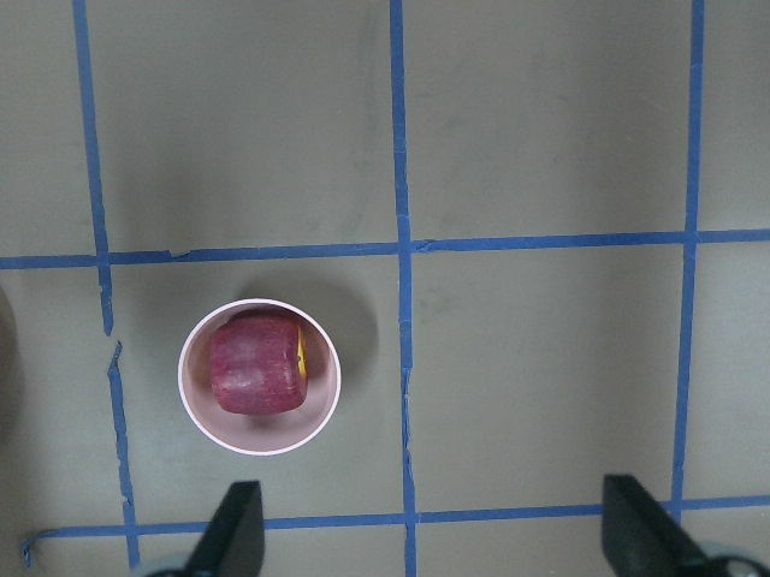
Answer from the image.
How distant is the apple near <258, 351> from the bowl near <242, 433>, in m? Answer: About 0.076 meters.
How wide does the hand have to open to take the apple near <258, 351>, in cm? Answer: About 6.6 centimeters.
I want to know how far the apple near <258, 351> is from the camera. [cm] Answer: About 40.1 centimeters.
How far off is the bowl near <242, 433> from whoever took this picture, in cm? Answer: About 43.2 centimeters.
